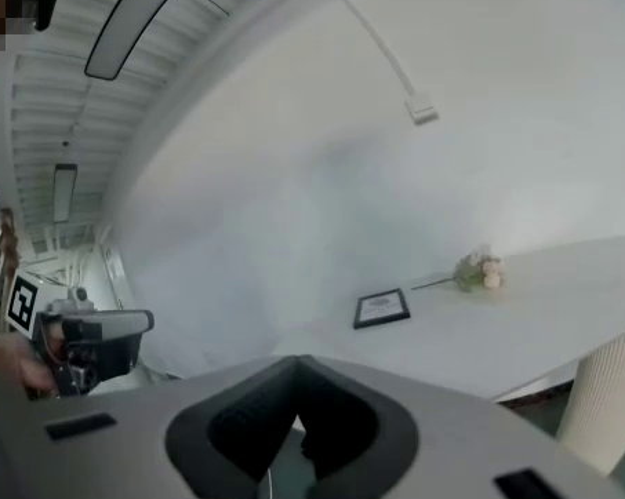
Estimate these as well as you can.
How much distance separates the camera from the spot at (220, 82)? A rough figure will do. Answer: 0.98 metres
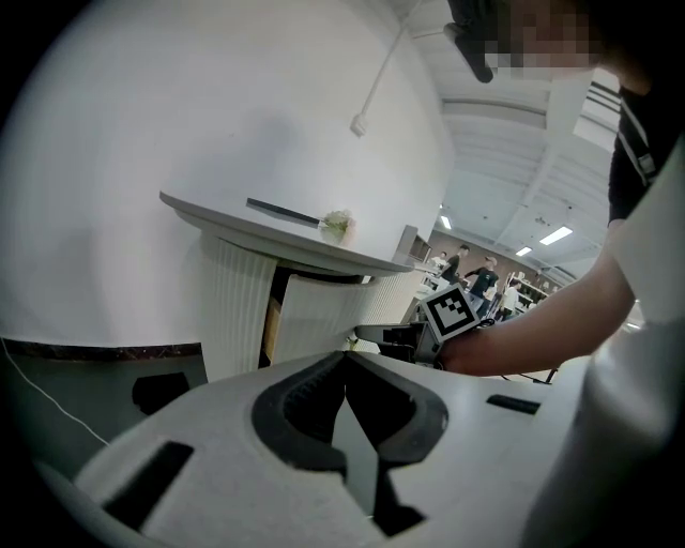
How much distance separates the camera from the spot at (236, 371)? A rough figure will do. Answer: 0.25 metres
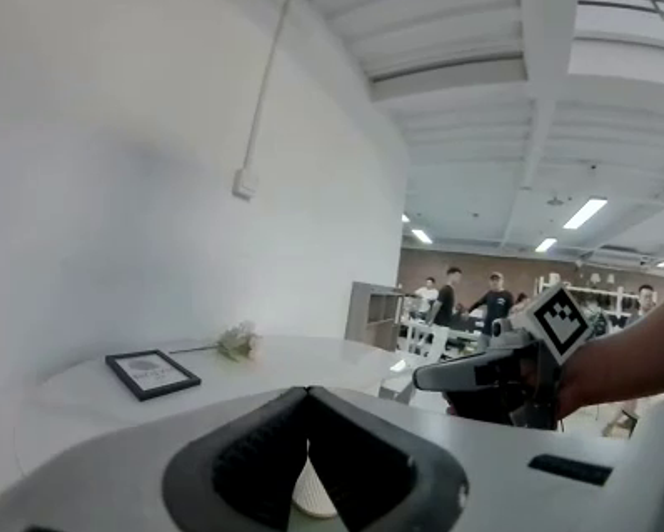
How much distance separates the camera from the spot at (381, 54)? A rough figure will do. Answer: 1.55 metres
